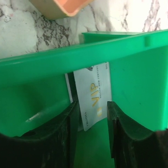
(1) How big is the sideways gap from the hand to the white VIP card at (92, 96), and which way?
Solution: Left 0.2 cm.
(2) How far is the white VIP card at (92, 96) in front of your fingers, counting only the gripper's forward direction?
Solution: 2.0 cm.
